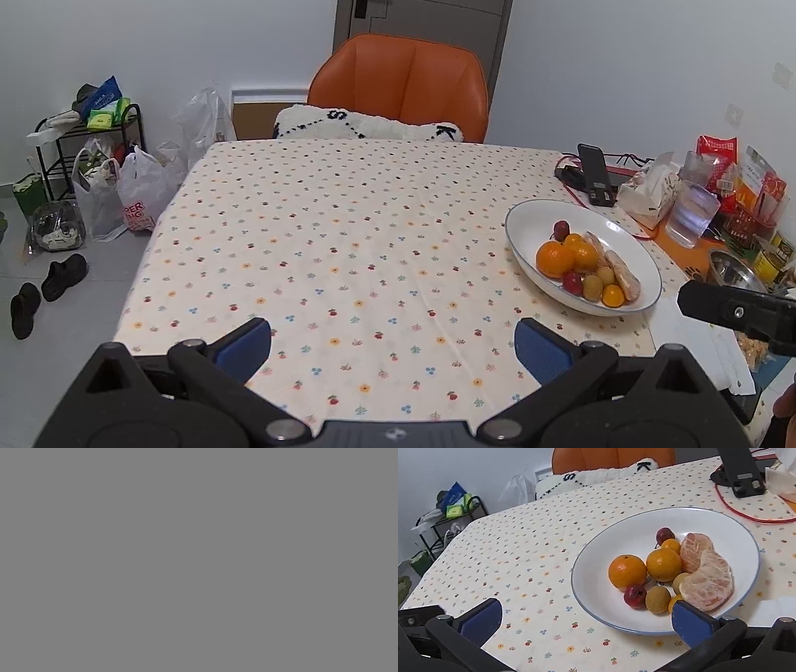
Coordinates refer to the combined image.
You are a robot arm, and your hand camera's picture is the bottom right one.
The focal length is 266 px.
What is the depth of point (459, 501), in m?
1.91
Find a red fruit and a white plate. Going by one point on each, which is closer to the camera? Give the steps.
Red fruit: at (635, 596), depth ≈ 25.8 cm
White plate: at (599, 552), depth ≈ 33.7 cm
Compare the depths: 25.8 < 33.7
Answer: red fruit
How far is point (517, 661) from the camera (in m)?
0.26
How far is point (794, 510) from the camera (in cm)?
31.7
